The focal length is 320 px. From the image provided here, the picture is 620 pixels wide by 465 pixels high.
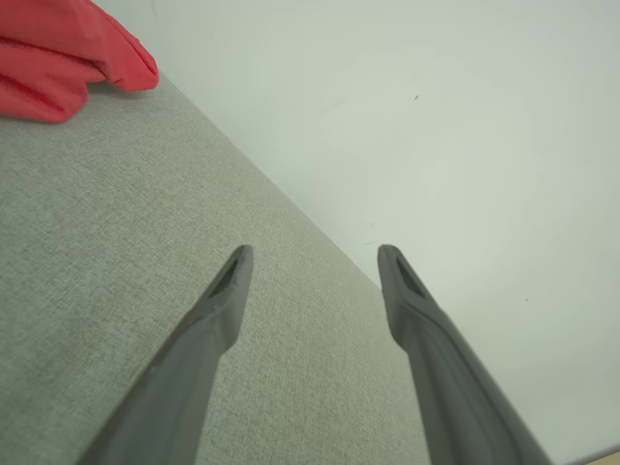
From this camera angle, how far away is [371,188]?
0.596 meters

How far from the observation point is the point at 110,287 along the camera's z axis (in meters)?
0.157

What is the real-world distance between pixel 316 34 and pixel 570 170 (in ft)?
1.646

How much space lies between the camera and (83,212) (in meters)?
0.168

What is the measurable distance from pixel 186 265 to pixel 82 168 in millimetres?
83

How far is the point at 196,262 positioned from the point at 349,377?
170 mm

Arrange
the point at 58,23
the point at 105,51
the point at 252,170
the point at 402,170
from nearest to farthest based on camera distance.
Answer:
the point at 58,23
the point at 105,51
the point at 252,170
the point at 402,170

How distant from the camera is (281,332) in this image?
0.237m

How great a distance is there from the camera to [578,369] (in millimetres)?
747

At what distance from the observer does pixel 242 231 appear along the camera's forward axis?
0.276m

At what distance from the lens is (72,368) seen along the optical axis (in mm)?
127

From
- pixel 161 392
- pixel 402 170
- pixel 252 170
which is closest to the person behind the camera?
pixel 161 392

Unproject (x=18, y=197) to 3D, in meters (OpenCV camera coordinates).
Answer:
(-0.140, -0.017, 0.145)

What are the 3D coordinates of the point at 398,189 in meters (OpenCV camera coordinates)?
(0.168, -0.081, 0.594)

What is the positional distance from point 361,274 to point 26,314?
0.415 meters

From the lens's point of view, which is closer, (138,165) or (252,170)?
(138,165)

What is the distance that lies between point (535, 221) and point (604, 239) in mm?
156

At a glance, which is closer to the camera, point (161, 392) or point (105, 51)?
point (161, 392)

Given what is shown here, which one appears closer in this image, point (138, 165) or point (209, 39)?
point (138, 165)

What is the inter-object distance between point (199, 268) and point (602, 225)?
2.461 ft

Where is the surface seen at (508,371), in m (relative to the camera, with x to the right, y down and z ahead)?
(0.511, 0.357, 0.763)

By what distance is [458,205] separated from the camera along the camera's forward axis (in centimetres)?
59.7

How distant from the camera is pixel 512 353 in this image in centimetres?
73.9
